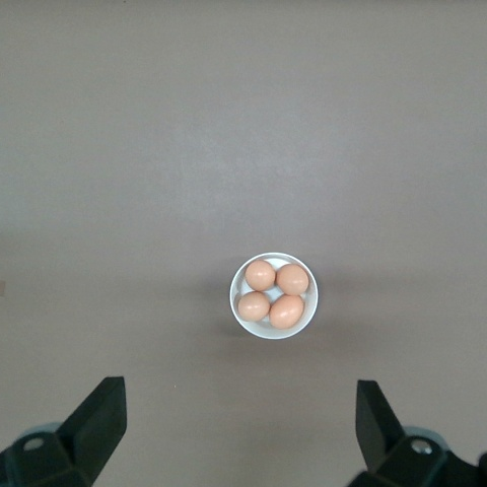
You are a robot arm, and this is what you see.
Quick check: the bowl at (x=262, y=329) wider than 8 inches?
No
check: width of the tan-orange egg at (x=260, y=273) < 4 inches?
Yes
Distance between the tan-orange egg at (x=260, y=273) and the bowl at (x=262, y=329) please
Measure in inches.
3 inches
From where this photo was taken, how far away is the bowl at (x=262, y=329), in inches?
22 inches
